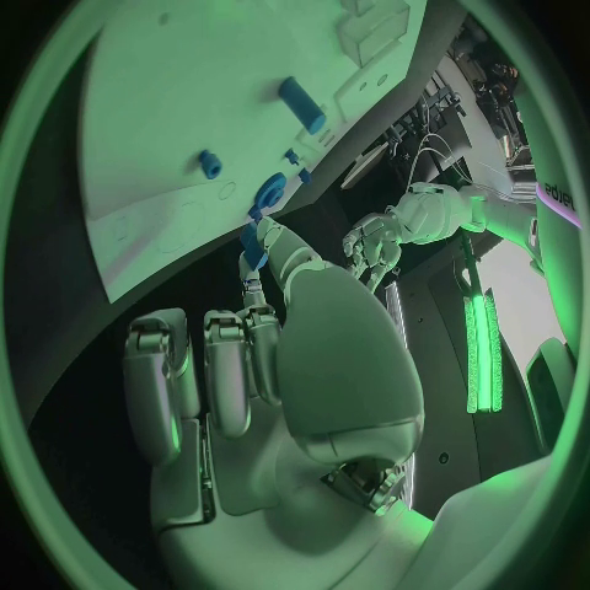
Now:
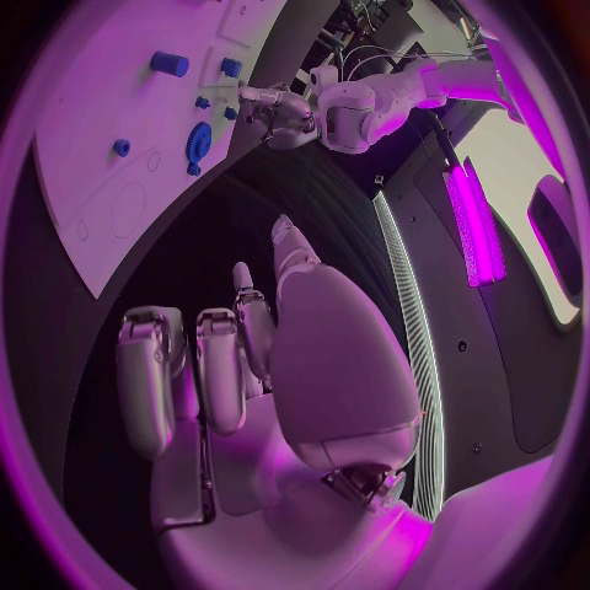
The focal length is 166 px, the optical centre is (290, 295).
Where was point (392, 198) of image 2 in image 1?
[404, 293]
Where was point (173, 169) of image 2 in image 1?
[240, 205]
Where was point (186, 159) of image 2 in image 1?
[253, 200]
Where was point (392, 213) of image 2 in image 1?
[402, 307]
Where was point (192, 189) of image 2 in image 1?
[242, 228]
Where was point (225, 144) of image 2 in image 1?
[286, 199]
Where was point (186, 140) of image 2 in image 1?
[261, 184]
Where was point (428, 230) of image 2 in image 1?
[432, 335]
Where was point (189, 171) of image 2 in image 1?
[251, 213]
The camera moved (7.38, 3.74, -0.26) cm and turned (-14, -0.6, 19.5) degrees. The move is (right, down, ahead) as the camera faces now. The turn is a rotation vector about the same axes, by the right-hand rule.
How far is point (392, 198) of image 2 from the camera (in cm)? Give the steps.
Match in image 1: (404, 293)
Lens distortion: too large to triangulate
Estimated depth ≈ 231.2 cm
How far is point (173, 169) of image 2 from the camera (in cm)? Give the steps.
Match in image 1: (240, 205)
Lens distortion: too large to triangulate
Estimated depth ≈ 19.3 cm
